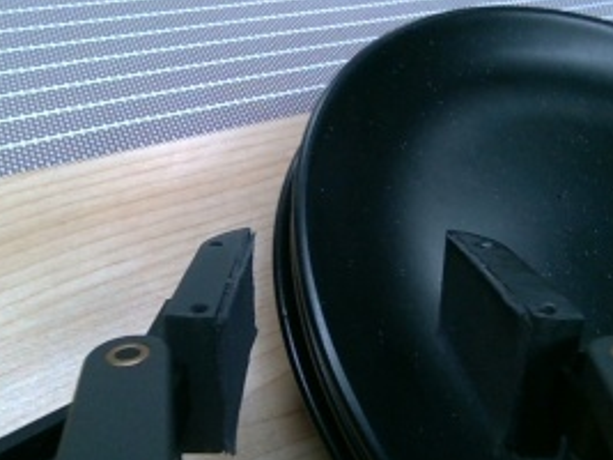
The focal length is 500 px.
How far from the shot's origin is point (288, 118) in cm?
20.1

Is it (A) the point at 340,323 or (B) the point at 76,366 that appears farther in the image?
(B) the point at 76,366

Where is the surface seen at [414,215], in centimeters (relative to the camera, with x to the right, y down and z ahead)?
(3.2, -0.4, 15.0)

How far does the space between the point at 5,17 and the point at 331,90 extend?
0.521ft

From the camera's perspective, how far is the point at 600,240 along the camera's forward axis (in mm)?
170

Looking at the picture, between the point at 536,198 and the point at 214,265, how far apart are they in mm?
131

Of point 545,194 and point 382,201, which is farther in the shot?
point 545,194

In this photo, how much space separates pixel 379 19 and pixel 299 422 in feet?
0.669

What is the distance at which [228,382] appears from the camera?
0.077 m

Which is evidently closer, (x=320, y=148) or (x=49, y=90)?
(x=320, y=148)

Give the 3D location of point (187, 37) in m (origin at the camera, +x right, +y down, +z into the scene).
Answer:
(-0.052, -0.084, 0.218)

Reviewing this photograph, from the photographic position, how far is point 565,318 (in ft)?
0.224

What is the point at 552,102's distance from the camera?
187 mm

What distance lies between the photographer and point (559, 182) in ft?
0.583

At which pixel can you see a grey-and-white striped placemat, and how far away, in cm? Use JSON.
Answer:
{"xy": [164, 44], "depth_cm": 21.2}

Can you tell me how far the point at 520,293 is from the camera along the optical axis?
7.5 cm

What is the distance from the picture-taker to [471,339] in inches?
3.47

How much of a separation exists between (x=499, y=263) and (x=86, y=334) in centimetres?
11.0
